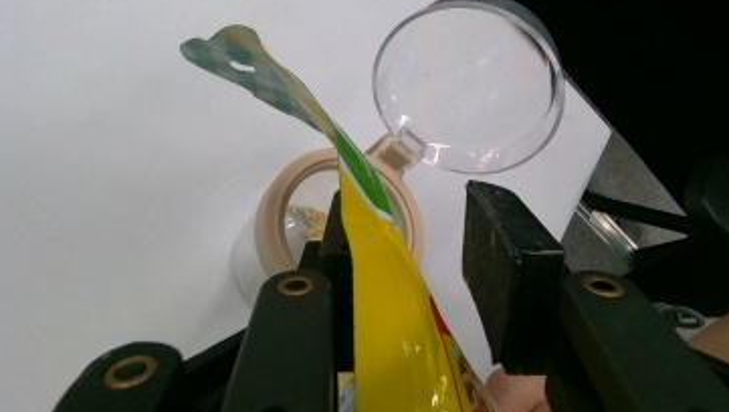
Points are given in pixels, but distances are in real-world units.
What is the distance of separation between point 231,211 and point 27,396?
13.4 cm

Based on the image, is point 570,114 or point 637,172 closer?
point 570,114

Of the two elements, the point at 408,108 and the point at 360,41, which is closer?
the point at 408,108

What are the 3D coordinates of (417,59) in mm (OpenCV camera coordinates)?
(22, -61, 184)

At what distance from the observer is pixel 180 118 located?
28.1cm

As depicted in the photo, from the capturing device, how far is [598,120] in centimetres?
45.4

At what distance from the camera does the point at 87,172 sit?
9.85 inches

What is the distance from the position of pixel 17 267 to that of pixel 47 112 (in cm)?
8.8

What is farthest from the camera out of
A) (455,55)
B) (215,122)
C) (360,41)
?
(360,41)

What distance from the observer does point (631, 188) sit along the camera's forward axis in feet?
4.88

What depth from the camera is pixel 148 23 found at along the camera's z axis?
29.0cm

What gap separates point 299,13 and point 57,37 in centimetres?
16.1

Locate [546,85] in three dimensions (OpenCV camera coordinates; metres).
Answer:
(0.071, -0.047, 0.170)

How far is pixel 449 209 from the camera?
347 millimetres

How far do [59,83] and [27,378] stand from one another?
0.16 m

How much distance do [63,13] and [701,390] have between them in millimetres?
342

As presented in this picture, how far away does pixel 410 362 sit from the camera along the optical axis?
0.224 ft

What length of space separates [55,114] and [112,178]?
4.7 centimetres

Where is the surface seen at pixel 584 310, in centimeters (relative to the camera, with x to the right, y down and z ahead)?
(3.5, 1.6, 6.7)

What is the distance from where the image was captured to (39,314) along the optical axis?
22.3 centimetres

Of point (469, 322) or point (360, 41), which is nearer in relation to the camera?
point (469, 322)

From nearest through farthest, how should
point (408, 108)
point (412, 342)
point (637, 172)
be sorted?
point (412, 342) → point (408, 108) → point (637, 172)

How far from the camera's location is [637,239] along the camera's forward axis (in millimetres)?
1398
